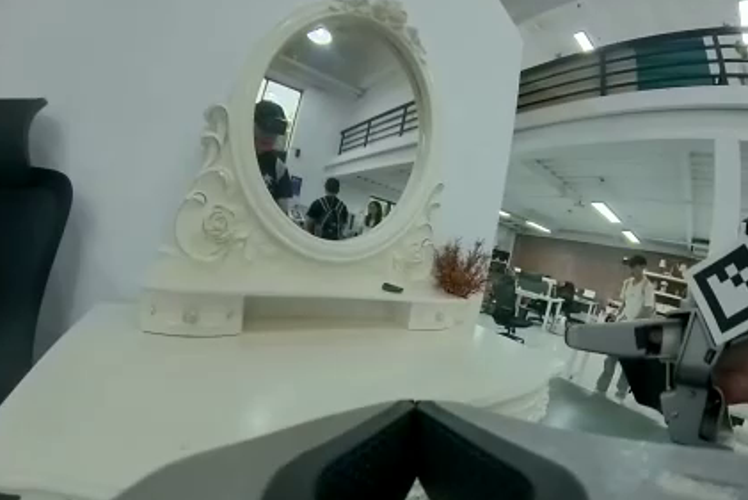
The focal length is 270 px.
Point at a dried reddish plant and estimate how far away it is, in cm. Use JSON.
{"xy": [461, 269], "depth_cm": 82.5}
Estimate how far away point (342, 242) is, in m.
0.649
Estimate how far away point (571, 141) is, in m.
2.441
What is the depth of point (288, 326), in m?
0.535
